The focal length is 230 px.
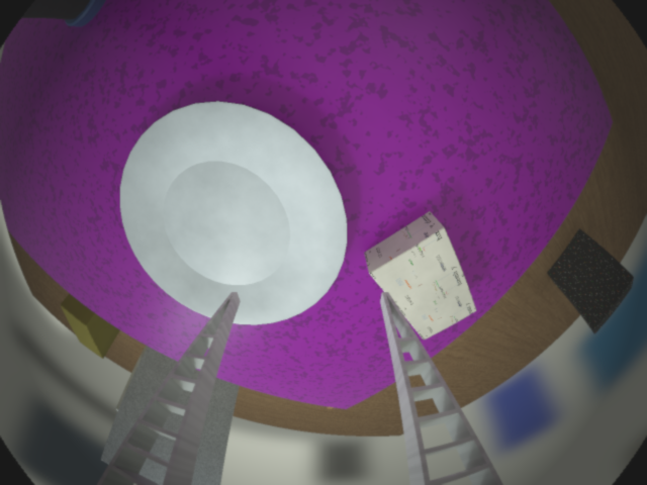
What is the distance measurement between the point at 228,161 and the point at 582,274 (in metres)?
2.455

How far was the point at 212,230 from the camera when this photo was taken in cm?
23.3

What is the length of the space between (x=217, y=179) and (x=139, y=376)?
3.723 ft

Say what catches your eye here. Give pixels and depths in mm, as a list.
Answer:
- box (422,276): 223 mm
- plate (233,212): 222 mm

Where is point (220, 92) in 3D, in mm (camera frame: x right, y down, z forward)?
(-91, -133, 164)

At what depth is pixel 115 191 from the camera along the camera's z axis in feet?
0.677

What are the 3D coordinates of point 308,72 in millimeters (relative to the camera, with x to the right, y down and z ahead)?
(-12, -142, 159)

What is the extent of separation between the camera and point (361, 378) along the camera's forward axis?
41.1 cm

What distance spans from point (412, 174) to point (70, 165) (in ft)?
1.472

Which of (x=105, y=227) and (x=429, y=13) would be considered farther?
(x=105, y=227)

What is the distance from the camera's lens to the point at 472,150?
0.189m

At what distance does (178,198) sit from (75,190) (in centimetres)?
21.4

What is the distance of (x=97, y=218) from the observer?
22.4cm

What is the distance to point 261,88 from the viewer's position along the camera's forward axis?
0.542 feet

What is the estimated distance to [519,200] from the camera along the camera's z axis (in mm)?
214

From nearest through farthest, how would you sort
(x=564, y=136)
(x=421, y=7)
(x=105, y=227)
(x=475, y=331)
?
(x=421, y=7) → (x=564, y=136) → (x=105, y=227) → (x=475, y=331)

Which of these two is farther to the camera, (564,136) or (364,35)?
(564,136)

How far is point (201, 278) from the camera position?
0.875 feet
